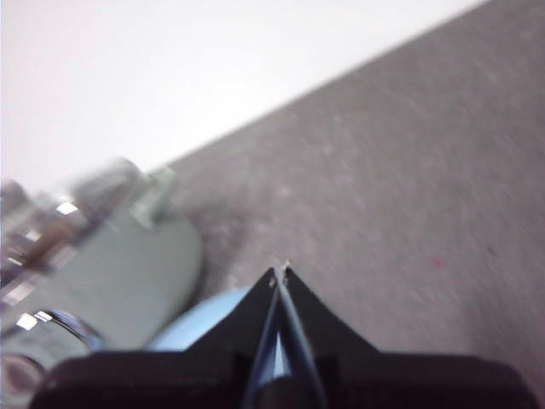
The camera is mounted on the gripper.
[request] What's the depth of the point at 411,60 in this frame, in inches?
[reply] 24.0
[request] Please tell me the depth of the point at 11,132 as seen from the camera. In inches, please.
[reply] 34.4
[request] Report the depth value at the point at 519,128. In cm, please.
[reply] 35.4
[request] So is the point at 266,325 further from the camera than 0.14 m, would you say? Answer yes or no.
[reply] no
